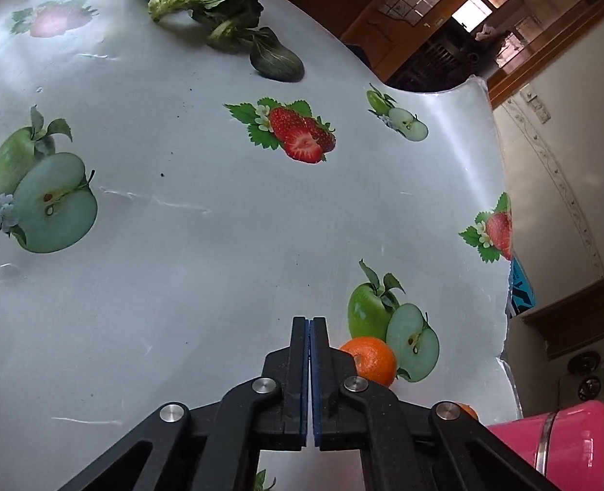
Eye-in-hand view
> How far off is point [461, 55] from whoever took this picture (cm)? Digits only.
207.0
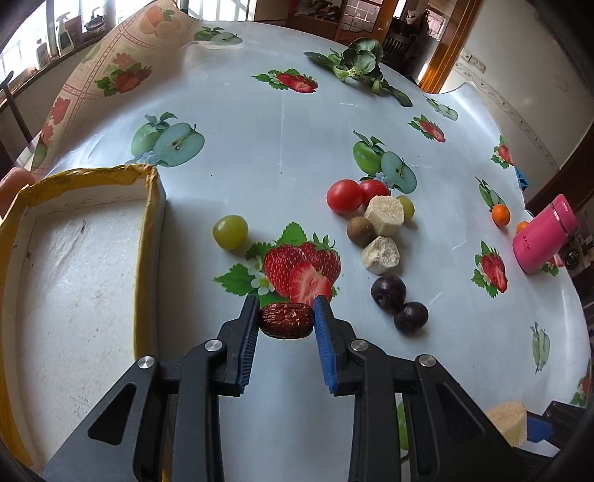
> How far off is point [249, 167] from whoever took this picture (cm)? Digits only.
20.8
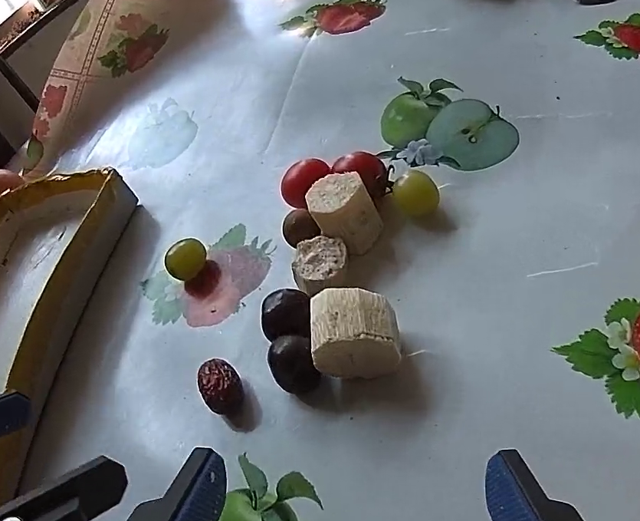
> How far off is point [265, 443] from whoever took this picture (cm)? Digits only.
20.0
